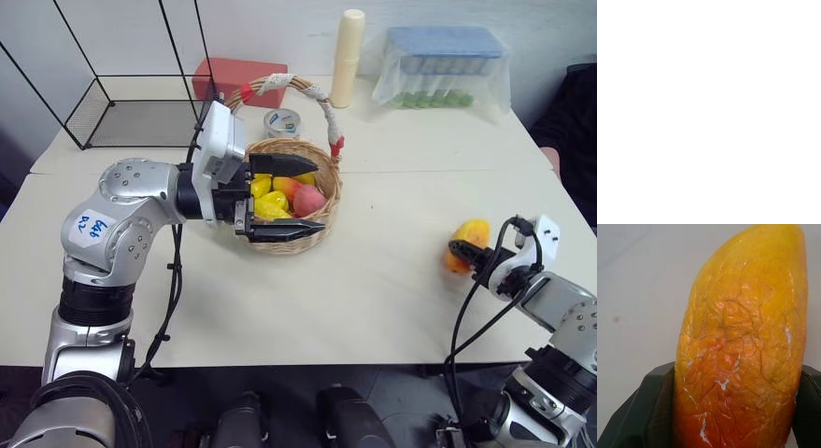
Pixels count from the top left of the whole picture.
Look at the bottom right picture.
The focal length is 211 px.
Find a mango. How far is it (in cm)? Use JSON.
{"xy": [741, 355], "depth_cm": 6.6}
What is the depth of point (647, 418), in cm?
5.8
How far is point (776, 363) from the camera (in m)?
0.067
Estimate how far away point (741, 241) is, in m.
0.078
